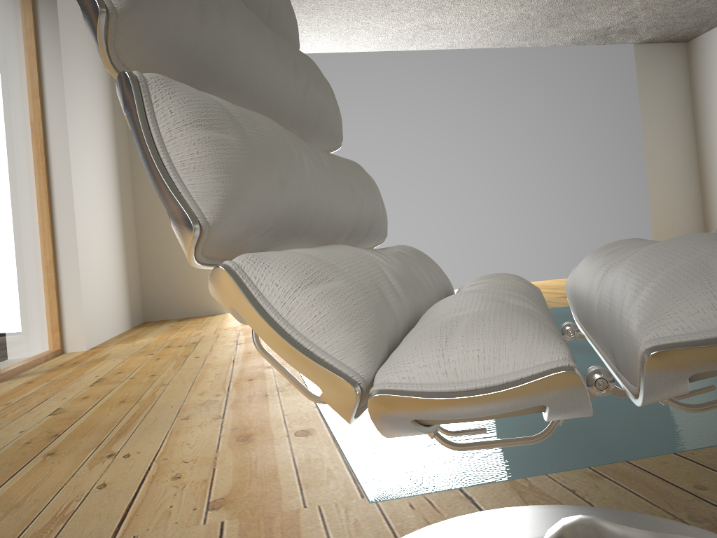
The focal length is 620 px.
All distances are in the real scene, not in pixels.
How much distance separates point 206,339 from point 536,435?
3.41 metres

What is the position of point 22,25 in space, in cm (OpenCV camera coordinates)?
(-189, -126, 349)

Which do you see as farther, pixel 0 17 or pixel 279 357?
pixel 0 17

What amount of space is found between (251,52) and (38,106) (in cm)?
356

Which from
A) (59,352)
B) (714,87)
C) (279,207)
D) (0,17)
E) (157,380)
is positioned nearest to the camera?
(279,207)

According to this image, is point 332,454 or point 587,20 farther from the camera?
point 587,20

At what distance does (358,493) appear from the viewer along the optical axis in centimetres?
102

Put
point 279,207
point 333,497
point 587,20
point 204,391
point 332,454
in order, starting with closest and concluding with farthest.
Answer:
point 279,207 < point 333,497 < point 332,454 < point 204,391 < point 587,20

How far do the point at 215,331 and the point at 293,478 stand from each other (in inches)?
123

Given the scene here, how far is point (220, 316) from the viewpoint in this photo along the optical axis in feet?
17.9

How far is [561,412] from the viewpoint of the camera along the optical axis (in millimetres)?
363

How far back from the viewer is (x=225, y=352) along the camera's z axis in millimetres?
3002

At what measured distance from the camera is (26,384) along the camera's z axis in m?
2.53

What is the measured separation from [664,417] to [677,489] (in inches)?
15.4

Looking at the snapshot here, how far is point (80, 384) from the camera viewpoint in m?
2.42

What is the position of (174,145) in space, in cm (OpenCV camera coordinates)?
(-12, -7, 41)

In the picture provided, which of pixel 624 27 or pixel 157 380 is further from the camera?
pixel 624 27

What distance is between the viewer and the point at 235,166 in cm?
42

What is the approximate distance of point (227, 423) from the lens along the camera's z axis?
1.57 m

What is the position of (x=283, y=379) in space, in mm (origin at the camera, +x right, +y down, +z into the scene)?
(-255, 441, 2124)

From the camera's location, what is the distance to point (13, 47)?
3.31 m

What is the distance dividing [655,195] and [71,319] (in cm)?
587

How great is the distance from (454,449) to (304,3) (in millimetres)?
4965
